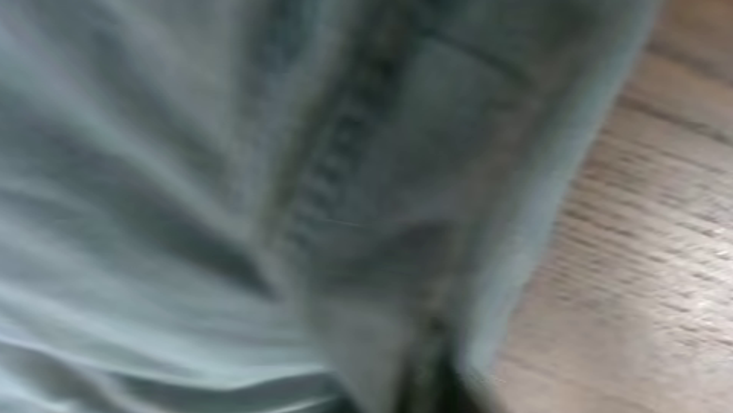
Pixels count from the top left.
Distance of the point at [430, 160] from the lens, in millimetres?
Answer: I'd estimate 91 millimetres.
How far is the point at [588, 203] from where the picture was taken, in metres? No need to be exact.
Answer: It's about 0.09 metres away.
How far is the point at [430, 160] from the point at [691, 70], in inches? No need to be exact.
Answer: It comes to 2 inches.
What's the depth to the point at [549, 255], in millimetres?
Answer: 99 millimetres or so.
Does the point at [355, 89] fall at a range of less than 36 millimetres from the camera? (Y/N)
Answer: N
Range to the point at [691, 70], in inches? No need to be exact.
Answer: 3 inches, roughly.
